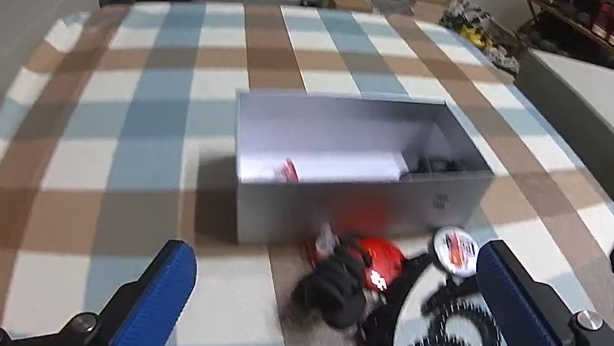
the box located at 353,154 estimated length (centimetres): 20.0
